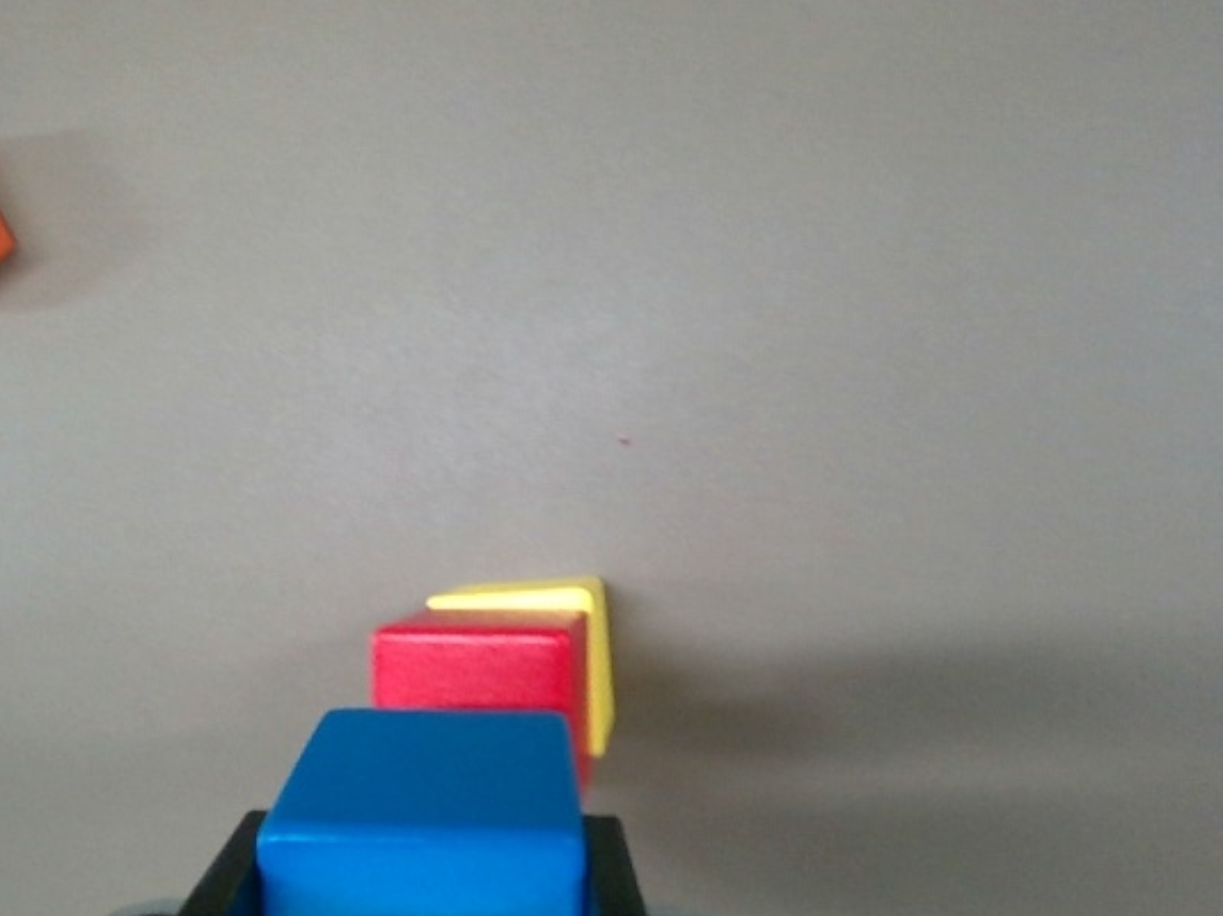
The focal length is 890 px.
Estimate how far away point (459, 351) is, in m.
0.309
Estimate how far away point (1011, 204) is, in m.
0.277
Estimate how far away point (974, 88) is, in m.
0.278
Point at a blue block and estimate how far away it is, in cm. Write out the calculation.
Pixel: (424, 873)
Endpoints: (264, 898), (582, 898)
Size in the image = 582 - 264 = 318 px
Actual size ≈ 4.8 cm
Distance from the camera = focal length × actual size / size in the image = 890 × 4.8 / 318 = 13.4 cm
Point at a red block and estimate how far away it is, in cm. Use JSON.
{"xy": [470, 669], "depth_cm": 20.8}
